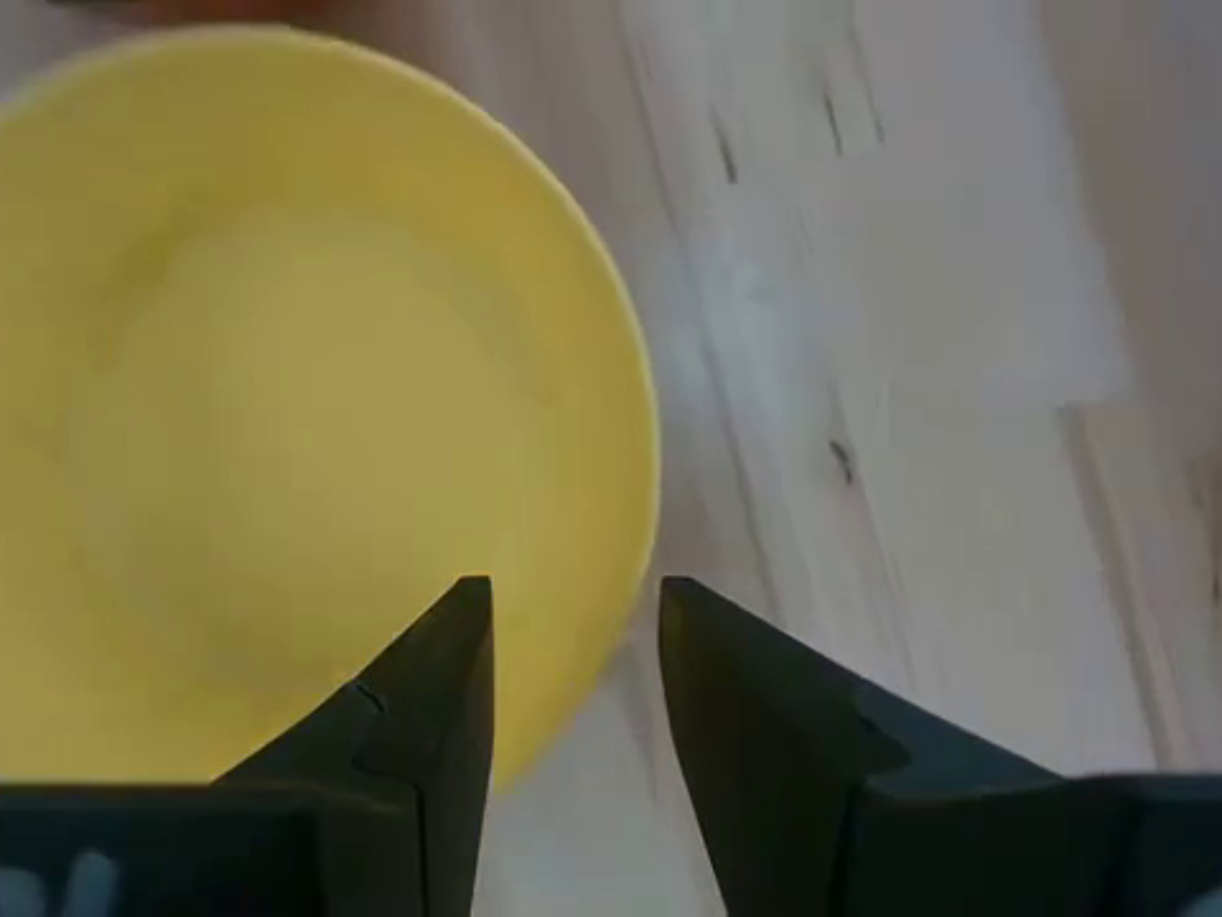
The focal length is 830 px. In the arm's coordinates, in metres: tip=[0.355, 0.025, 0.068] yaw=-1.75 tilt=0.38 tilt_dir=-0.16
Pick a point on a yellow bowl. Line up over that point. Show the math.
Yellow bowl: pixel (243, 390)
Spot straight below the gripper: (570, 591)
Offset right in the picture: about -0.061 m
Offset up in the picture: about 0.034 m
Picture right, in the arm's axes = (cos(yaw), sin(yaw)) = (cos(-1.75), sin(-1.75)) = (-0.178, -0.984)
Picture up, in the arm's axes = (-sin(yaw), cos(yaw)) = (0.984, -0.178)
Move = offset right * picture right + offset up * picture up = -0.061 * (-0.178, -0.984) + 0.034 * (0.984, -0.178) = (0.044, 0.054) m
Goal = tip + move = (0.355, 0.025) + (0.044, 0.054) = (0.399, 0.079) m
Length of the move = sqrt(0.044^2 + 0.054^2) = 0.070 m
Already lined up (within 0.02 m)? 0.070 >= 0.02, so no
